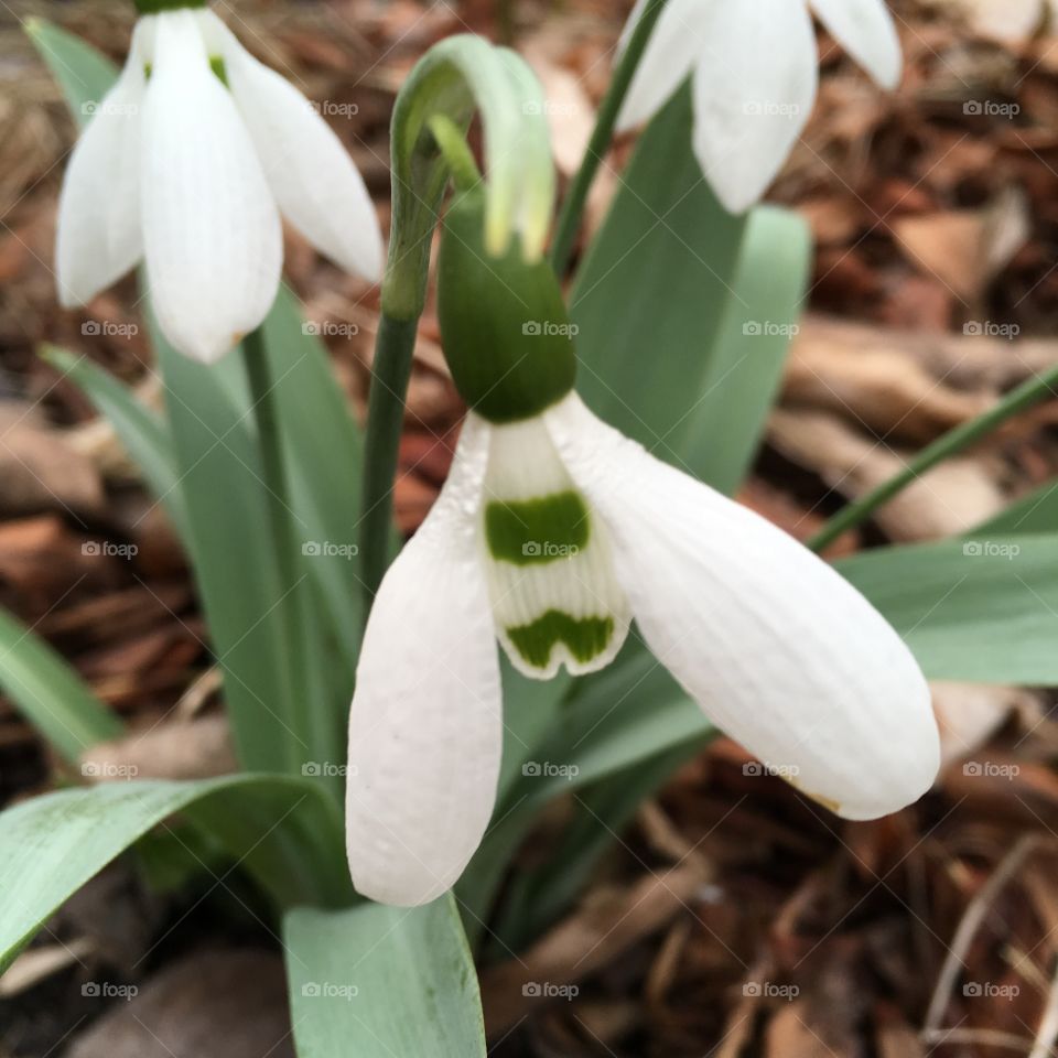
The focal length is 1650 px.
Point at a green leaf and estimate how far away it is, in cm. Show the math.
Location: (234, 554)
Edges: (148, 313), (277, 769)
Size in pixels = sqrt((277 - 148)^2 + (769 - 313)^2) = 474 px
Real size: about 3.4 cm
Distance from the camera = focal length * real size / size in pixels = 1650 * 3.4 / 474 = 11.8 cm
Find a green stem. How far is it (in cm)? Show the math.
Location: (282, 552)
Edges: (256, 331), (299, 774)
Size in pixels = sqrt((299 - 256)^2 + (774 - 331)^2) = 445 px
Real size: about 3.0 cm
Distance from the camera = focal length * real size / size in pixels = 1650 * 3.0 / 445 = 11.1 cm
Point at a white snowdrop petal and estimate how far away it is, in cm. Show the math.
Location: (425, 704)
Edges: (402, 903), (472, 413)
Size in pixels = sqrt((472 - 402)^2 + (903 - 413)^2) = 495 px
Real size: about 2.2 cm
Distance from the camera = focal length * real size / size in pixels = 1650 * 2.2 / 495 = 7.3 cm
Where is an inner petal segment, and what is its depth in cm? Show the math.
Location: (548, 560)
Edges: (513, 423), (576, 672)
Size in pixels = sqrt((576 - 513)^2 + (672 - 423)^2) = 257 px
Real size: about 1.2 cm
Distance from the camera = focal length * real size / size in pixels = 1650 * 1.2 / 257 = 7.7 cm
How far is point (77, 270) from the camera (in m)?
0.10
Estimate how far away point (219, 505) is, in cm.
12.1
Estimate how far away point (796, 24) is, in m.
0.10
